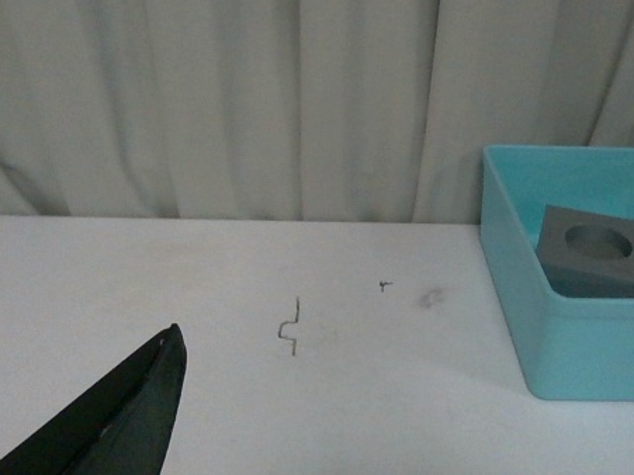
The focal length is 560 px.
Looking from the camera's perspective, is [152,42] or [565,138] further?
[565,138]

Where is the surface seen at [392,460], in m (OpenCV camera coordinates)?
(0.050, 0.146, 0.369)

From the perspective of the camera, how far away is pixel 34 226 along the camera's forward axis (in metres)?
0.619

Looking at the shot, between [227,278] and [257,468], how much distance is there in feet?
0.672

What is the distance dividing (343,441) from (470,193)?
11.83 inches

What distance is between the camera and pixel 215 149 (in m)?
0.558

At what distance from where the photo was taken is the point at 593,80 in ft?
1.648

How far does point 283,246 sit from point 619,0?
0.382 meters

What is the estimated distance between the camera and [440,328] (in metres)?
0.470

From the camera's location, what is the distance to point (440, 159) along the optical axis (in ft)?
1.801

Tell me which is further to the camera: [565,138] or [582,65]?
[565,138]

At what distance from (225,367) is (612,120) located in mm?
416

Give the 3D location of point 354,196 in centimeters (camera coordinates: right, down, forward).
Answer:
(4.1, -4.4, 59.0)

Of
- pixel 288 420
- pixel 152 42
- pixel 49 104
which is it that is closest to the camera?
pixel 288 420

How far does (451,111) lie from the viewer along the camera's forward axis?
51.3cm

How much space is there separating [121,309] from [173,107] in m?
0.189

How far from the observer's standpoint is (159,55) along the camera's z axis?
495mm

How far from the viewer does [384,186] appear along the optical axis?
58.0cm

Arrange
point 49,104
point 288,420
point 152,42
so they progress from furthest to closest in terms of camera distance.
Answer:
point 49,104 → point 152,42 → point 288,420

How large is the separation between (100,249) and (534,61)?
456 mm

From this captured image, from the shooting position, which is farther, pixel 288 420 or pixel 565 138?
pixel 565 138

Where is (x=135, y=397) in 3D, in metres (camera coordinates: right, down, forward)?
(-0.026, 0.023, 0.083)

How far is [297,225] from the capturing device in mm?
608
